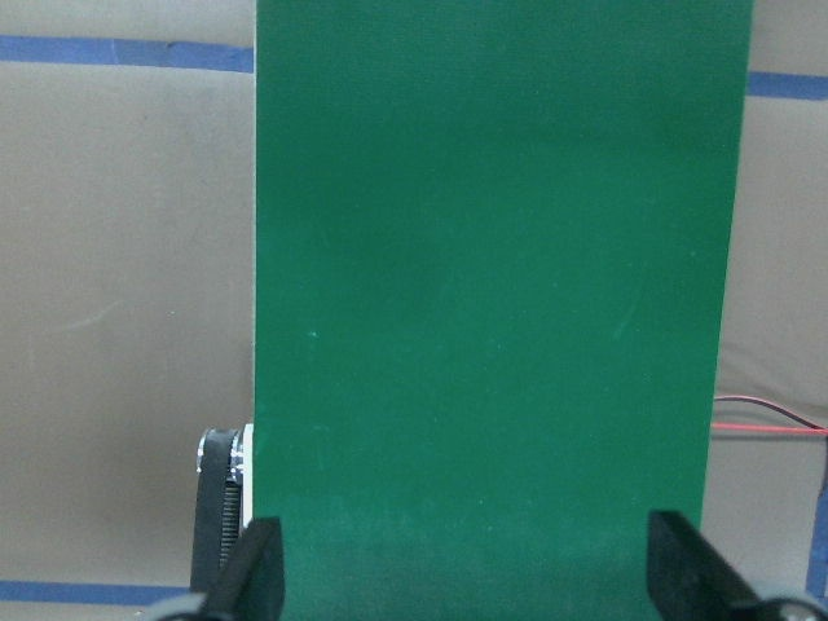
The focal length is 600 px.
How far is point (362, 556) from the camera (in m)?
0.200
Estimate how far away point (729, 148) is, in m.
0.183
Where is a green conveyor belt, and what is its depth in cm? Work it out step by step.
Pixel: (496, 181)
Endpoints: (257, 309), (720, 311)
Size in pixels = √((720 - 257)² + (311 - 309)²) = 463 px
True size ≈ 14.5 cm
Distance from the camera = focal length × true size / size in pixels = 600 × 14.5 / 463 = 18.8 cm
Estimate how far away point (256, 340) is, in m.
0.189
